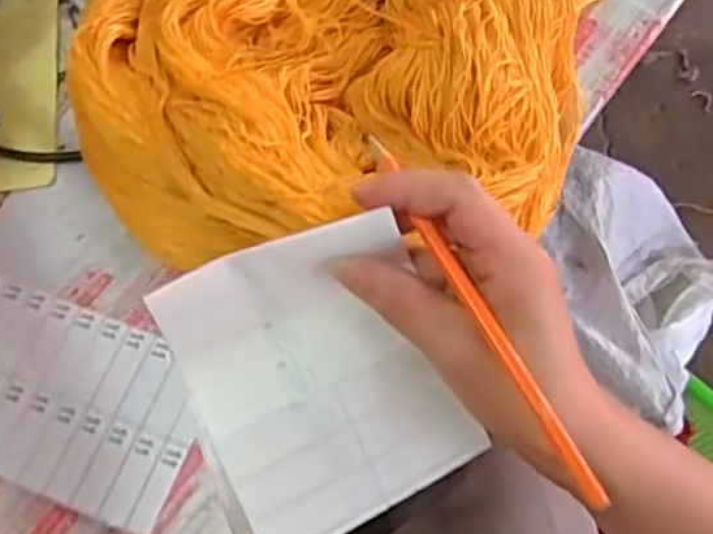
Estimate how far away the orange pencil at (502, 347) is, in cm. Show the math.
Opposite edges: (369, 137), (603, 510)
Physical size across the view ~ 17.0 cm
Size in pixels = sqrt((603 - 369)**2 + (510 - 137)**2) = 440 px
Focal length ~ 800 px
Depth = focal length * physical size / size in pixels = 800 * 17.0 / 440 = 30.9 cm
